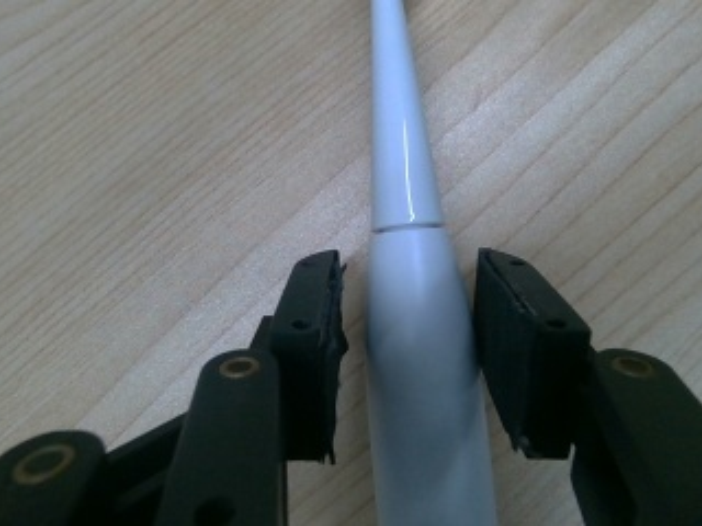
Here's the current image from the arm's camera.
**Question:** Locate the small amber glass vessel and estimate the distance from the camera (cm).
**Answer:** not in view

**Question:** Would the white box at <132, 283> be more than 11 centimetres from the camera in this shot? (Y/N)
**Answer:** not in the image

